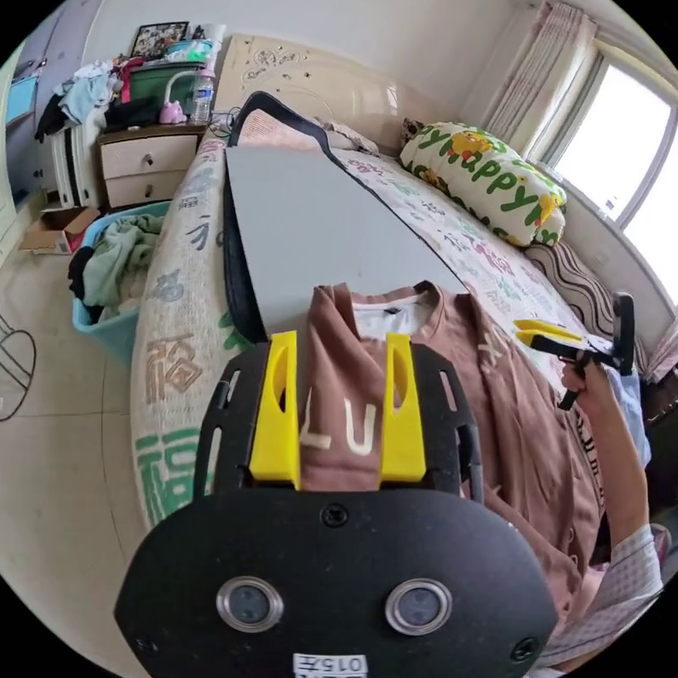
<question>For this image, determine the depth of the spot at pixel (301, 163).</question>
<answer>29.5 inches.</answer>
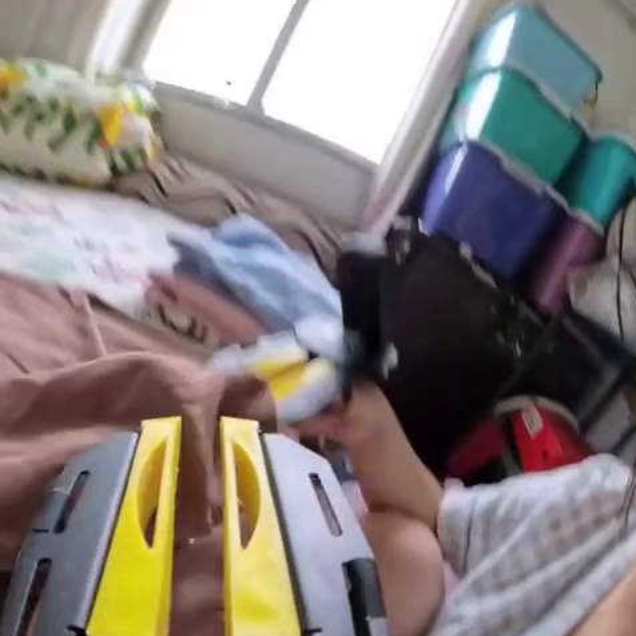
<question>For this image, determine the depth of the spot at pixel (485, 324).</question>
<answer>49.9 inches.</answer>
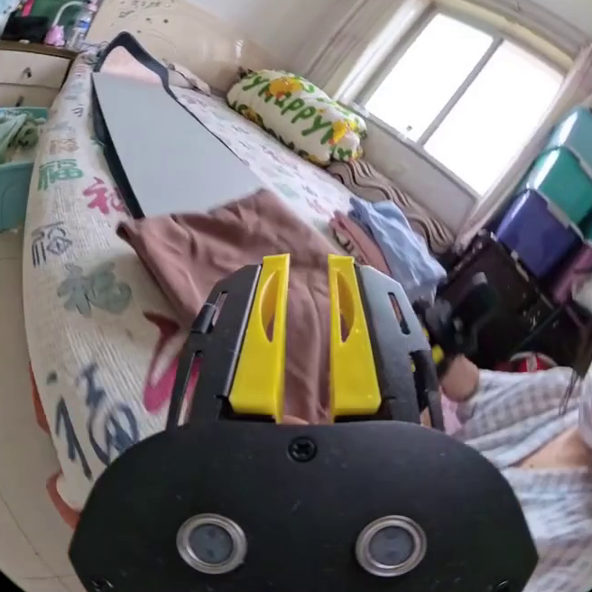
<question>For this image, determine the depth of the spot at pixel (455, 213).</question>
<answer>63.4 inches.</answer>
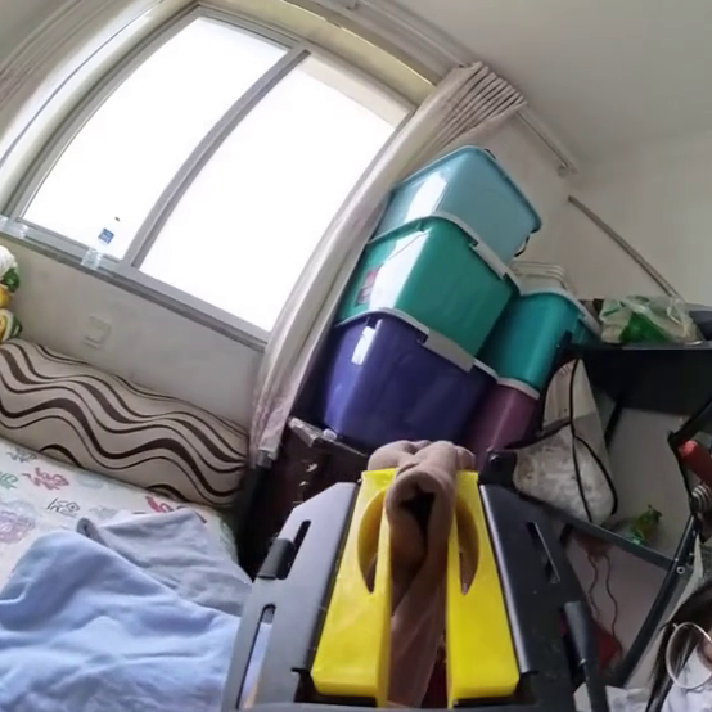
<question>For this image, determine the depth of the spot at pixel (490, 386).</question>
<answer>41.8 inches.</answer>
